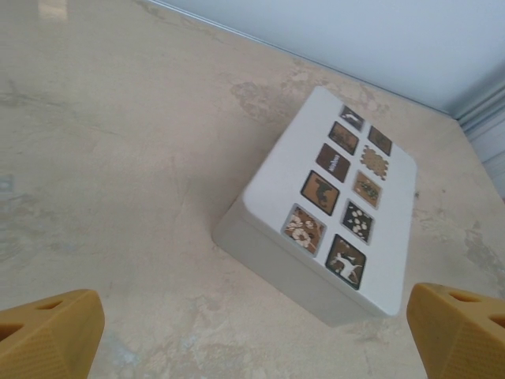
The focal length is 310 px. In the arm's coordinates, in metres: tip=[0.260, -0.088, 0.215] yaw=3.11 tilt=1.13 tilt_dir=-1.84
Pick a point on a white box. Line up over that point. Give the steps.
White box: at (353, 287)
Spot straight below the gripper: (139, 362)
Gap right in the picture ≈ 0.155 m
Gap up in the picture ≈ 0.058 m
Picture right, in the arm's axes = (cos(yaw), sin(yaw)) = (cos(3.11), sin(3.11)) = (-1.000, 0.032)
Picture up, in the arm's axes = (-sin(yaw), cos(yaw)) = (-0.032, -1.000)
Move = gap right × picture right + gap up × picture up = 0.155 × (-1.000, 0.032) + 0.058 × (-0.032, -1.000) = (-0.157, -0.053) m
Goal = tip + move = (0.260, -0.088) + (-0.157, -0.053) = (0.103, -0.141) m
Distance to move = √((-0.157)² + (-0.053)²) = 0.166 m
Lined up already (within 0.02 m)? 0.166 ≥ 0.02, so no
